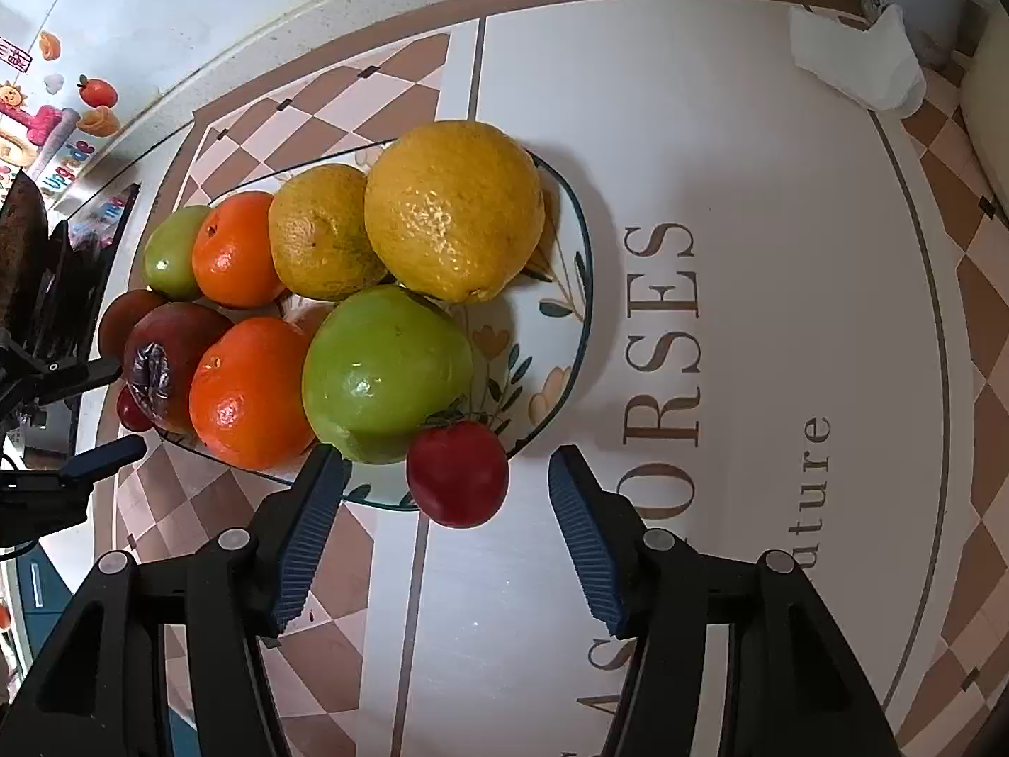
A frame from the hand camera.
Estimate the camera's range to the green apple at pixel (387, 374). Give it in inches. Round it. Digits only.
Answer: 5
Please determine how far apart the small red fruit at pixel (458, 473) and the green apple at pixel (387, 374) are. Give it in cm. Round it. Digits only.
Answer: 3
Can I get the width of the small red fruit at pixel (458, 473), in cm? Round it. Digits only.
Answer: 3
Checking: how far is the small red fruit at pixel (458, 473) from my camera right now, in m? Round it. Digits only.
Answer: 0.11
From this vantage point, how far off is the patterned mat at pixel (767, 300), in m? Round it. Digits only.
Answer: 0.13
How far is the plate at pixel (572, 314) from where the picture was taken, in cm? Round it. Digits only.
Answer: 14
